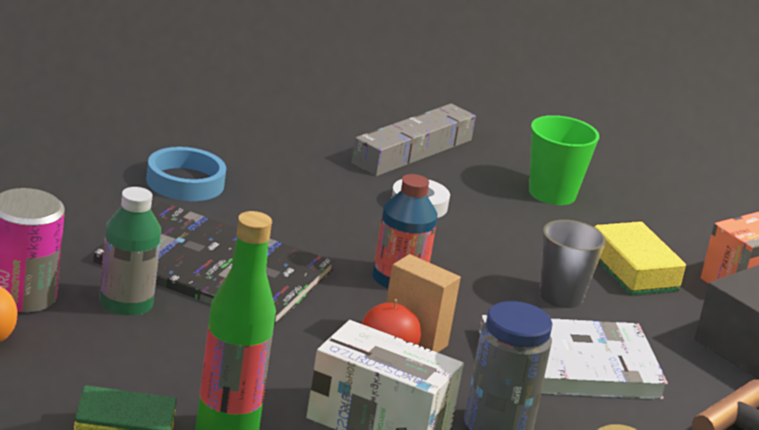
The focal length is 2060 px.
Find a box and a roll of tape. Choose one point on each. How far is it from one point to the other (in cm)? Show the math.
Box: at (381, 383), depth ≈ 196.2 cm
Roll of tape: at (185, 185), depth ≈ 237.5 cm
Offset in the image plane ≈ 29.7 cm
Depth offset = 237.5 − 196.2 = 41.3 cm
Total distance = √(offset in the image plane² + depth offset²) = √(29.7² + 41.3²) = 50.9 cm
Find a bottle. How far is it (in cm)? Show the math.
Pixel: (239, 335)
Edges: (210, 318), (273, 326)
Apparent size = √((273 − 210)² + (326 − 318)²) = 64 px
Real size ≈ 5.8 cm
Distance from the camera = focal length × real size ÷ apparent size = 2060 × 5.8 ÷ 64 = 186.7 cm
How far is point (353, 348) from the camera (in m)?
1.991
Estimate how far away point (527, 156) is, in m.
2.628
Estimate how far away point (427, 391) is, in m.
1.943
